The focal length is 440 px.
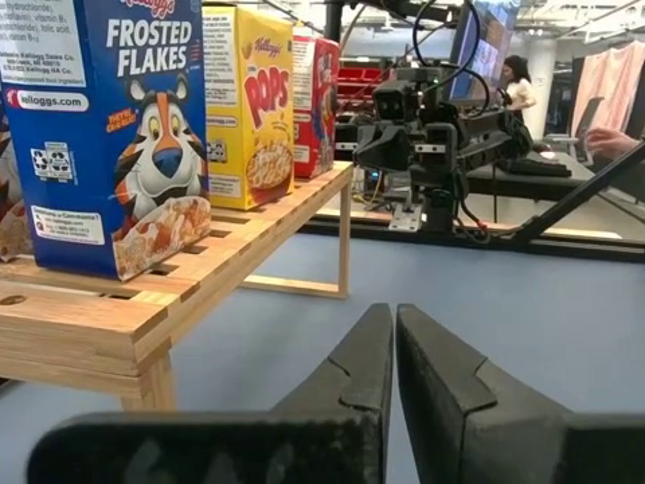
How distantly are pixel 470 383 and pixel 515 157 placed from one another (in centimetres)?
83.1

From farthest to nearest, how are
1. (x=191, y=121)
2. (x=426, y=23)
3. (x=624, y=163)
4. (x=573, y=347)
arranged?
(x=426, y=23), (x=624, y=163), (x=573, y=347), (x=191, y=121)

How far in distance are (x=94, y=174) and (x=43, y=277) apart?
51mm

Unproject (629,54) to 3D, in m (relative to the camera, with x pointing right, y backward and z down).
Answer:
(3.445, -4.610, -2.107)

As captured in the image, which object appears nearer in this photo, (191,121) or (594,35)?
(191,121)

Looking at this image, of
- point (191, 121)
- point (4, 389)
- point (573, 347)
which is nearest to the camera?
point (191, 121)

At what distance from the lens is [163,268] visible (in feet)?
0.633

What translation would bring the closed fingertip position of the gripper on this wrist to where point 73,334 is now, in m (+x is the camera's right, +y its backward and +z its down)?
(-0.101, -0.041, 0.010)

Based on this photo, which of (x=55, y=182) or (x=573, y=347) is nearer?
(x=55, y=182)

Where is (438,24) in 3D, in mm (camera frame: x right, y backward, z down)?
(329, -1206, -612)

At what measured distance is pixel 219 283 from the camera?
20.1 centimetres

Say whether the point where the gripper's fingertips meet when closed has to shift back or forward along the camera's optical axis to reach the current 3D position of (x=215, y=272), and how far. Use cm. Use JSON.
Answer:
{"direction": "forward", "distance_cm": 9.0}

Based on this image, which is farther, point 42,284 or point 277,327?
point 277,327

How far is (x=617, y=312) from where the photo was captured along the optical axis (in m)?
0.510

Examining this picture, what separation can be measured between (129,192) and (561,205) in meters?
0.683

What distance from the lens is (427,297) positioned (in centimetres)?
54.9

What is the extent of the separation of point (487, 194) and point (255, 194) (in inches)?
36.89

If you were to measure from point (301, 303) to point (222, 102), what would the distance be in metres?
0.312

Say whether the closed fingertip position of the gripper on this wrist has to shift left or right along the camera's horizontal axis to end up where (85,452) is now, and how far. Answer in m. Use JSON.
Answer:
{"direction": "left", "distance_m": 0.038}

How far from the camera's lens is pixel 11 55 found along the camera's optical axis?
6.06 inches

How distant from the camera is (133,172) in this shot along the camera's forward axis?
0.176 metres

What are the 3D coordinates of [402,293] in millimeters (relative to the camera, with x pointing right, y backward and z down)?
(104, -558, 67)

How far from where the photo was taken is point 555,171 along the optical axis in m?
1.045

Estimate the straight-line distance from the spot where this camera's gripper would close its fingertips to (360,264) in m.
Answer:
0.546

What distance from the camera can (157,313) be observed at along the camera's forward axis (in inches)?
6.20

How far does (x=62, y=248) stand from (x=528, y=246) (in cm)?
69.3

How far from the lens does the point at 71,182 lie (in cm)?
16.7
